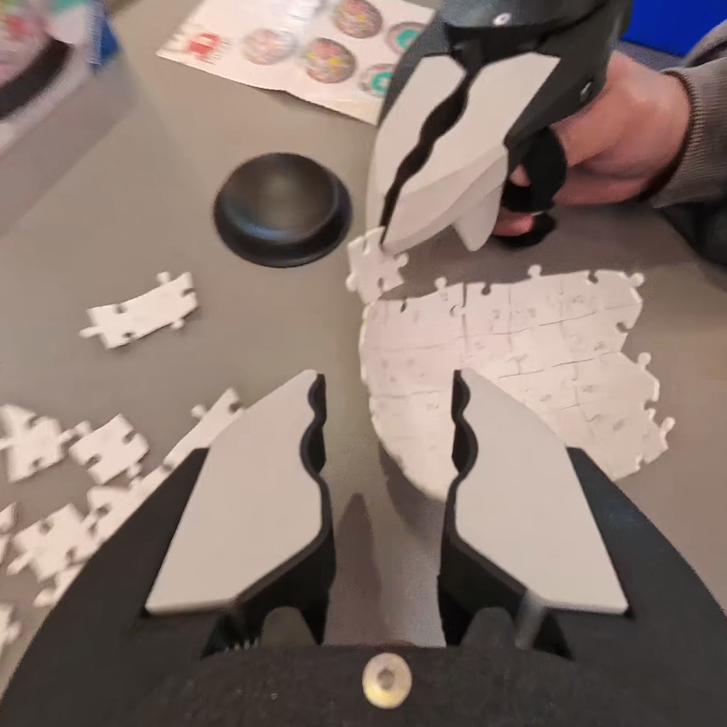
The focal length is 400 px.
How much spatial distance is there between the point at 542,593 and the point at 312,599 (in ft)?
0.13

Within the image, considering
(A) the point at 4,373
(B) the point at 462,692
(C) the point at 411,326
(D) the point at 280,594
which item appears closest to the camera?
(B) the point at 462,692

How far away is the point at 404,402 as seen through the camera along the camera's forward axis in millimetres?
176

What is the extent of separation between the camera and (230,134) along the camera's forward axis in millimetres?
312

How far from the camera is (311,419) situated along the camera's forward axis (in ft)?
0.33

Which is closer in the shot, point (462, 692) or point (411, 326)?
point (462, 692)

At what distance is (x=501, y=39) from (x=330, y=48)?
22.0 centimetres

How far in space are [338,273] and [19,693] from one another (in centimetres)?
23.6

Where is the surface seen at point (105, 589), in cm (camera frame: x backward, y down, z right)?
(-6.3, 3.6, -4.0)

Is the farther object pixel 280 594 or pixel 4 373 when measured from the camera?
pixel 4 373

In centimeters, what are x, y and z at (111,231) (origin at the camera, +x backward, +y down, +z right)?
(-27.6, -8.0, -15.7)

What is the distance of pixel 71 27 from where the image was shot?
0.31 metres

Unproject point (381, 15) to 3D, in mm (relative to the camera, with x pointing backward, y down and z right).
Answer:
(-368, -289, 19)

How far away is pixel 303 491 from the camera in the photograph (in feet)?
0.26

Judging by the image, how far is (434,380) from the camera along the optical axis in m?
0.19

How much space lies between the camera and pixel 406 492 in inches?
8.10

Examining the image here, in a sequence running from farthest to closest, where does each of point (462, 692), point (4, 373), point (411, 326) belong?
point (4, 373), point (411, 326), point (462, 692)

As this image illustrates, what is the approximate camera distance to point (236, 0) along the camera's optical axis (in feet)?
1.23

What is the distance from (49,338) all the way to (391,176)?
0.699 feet

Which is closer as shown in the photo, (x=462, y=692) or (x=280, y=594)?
(x=462, y=692)

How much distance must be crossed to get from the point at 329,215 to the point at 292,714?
260 mm

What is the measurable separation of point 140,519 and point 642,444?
174 mm

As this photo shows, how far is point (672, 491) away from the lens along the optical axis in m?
0.20
